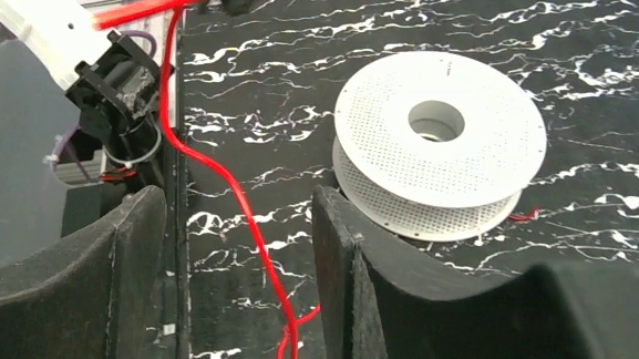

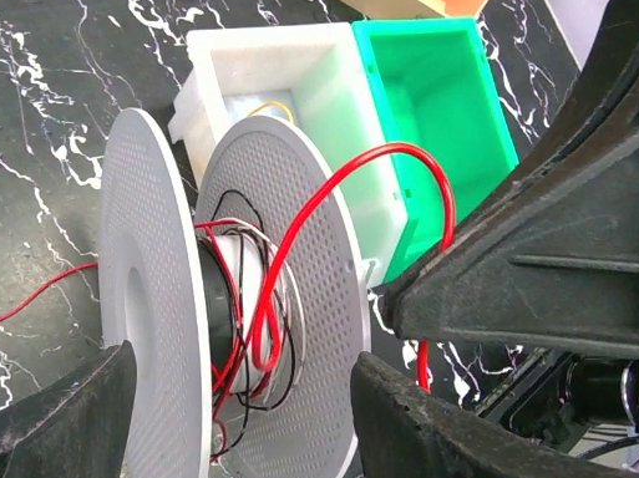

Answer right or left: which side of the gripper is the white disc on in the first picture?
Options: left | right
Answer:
right
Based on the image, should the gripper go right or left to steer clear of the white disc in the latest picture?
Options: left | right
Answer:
right
